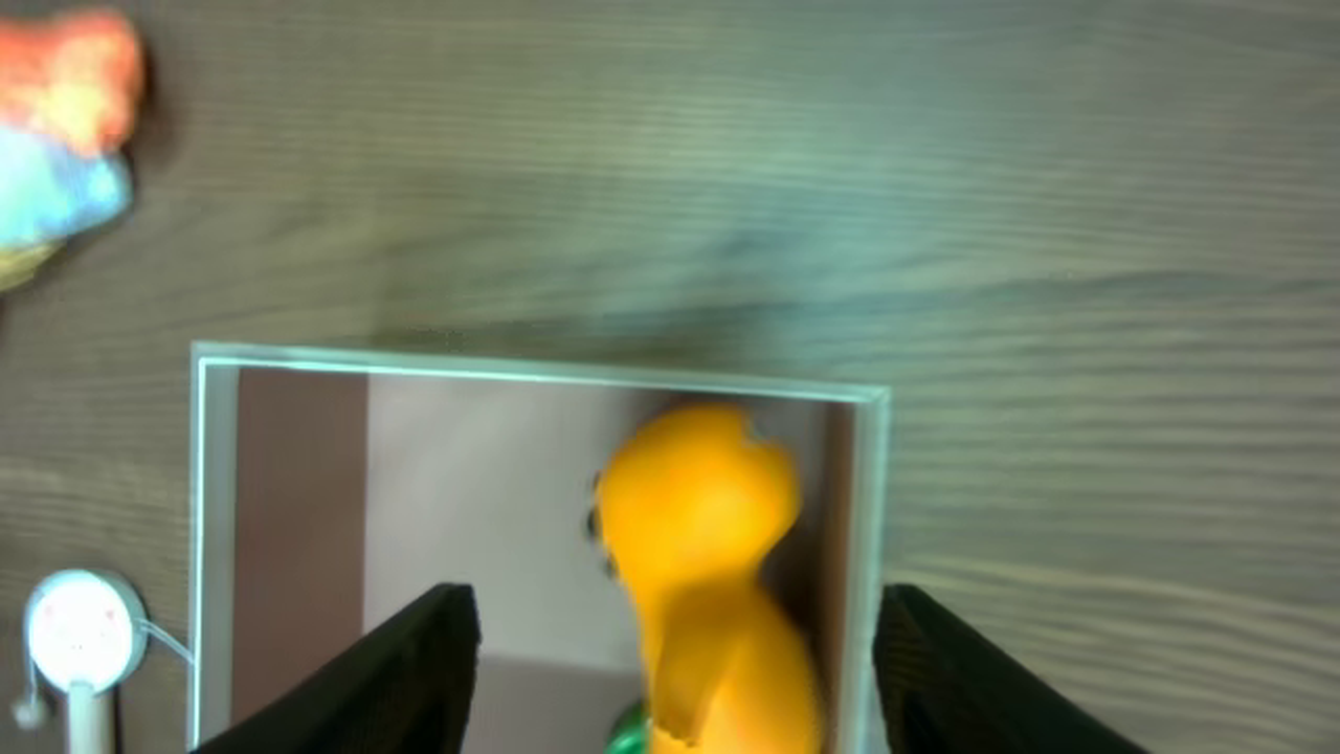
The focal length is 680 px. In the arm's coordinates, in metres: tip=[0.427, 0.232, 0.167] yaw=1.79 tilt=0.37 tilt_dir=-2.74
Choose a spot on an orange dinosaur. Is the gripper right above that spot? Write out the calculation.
Orange dinosaur: at (700, 484)
Where the gripper would land: (691, 460)
Offset right in the image ≈ 0.002 m
Offset up in the image ≈ -0.008 m
Image right, in the arm's axes = (cos(yaw), sin(yaw)) = (cos(1.79), sin(1.79)) = (-0.217, 0.976)
Image up, in the arm's axes = (-sin(yaw), cos(yaw)) = (-0.976, -0.217)
Move = offset right * image right + offset up * image up = 0.002 * (-0.217, 0.976) + (-0.008) * (-0.976, -0.217) = (0.007, 0.004) m
New position = tip + move = (0.427, 0.232) + (0.007, 0.004) = (0.434, 0.236) m
Distance to move = sqrt(0.007^2 + 0.004^2) = 0.008 m
Lined up (within 0.02 m)? 0.008 < 0.02, so yes
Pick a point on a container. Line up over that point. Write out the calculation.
Container: at (392, 468)
Where the gripper would land: (691, 460)
Offset right in the image ≈ -0.127 m
Offset up in the image ≈ -0.019 m
Image right, in the arm's axes = (cos(yaw), sin(yaw)) = (cos(1.79), sin(1.79)) = (-0.217, 0.976)
Image up, in the arm's axes = (-sin(yaw), cos(yaw)) = (-0.976, -0.217)
Move = offset right * image right + offset up * image up = -0.127 * (-0.217, 0.976) + (-0.019) * (-0.976, -0.217) = (0.046, -0.120) m
New position = tip + move = (0.427, 0.232) + (0.046, -0.120) = (0.473, 0.112) m
Distance to move = sqrt(0.046^2 + (-0.120)^2) = 0.129 m
Already lined up (within 0.02 m)? 0.129 >= 0.02, so no
